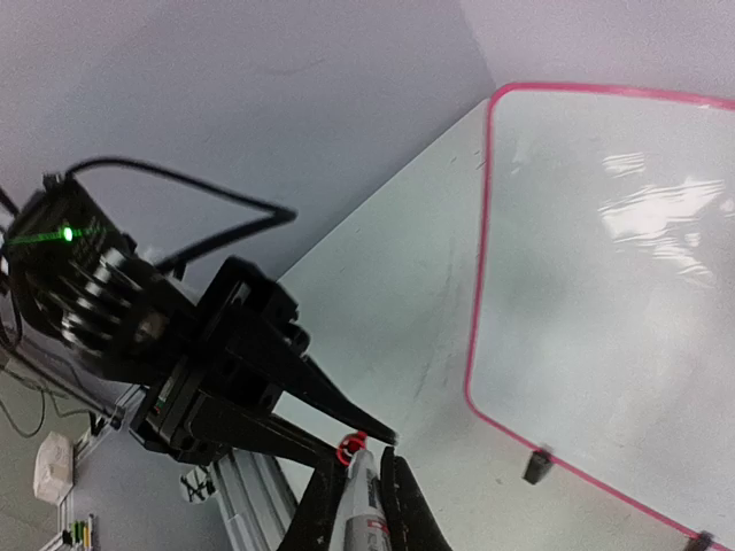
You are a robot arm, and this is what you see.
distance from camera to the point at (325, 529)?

6.4 centimeters

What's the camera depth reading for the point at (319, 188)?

68.8 centimeters

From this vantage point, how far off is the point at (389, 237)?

61.7 centimeters

